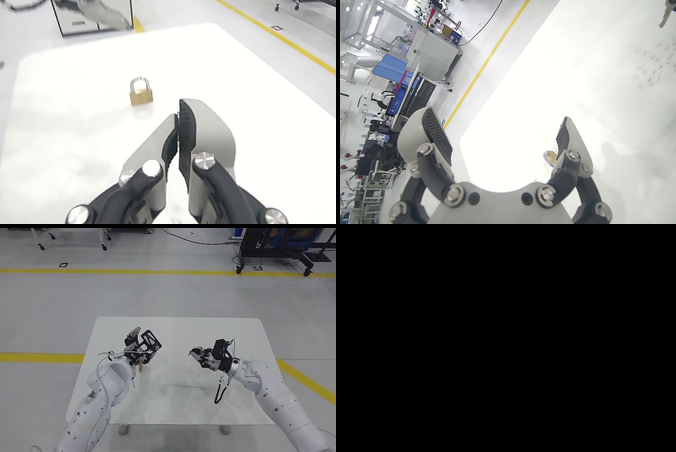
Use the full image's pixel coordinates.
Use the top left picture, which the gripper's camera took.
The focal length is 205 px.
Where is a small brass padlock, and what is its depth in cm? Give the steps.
Position in the image: (140, 92)
Edge pixels: (129, 92), (151, 88)
Span in the image = sqrt((151 - 129)^2 + (92 - 88)^2) = 22 px
Actual span ≈ 4.2 cm
Depth = focal length * actual span / span in the image = 205 * 4.2 / 22 = 39.1 cm
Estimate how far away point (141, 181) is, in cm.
7.8
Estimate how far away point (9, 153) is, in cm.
33.5
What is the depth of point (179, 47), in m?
0.573
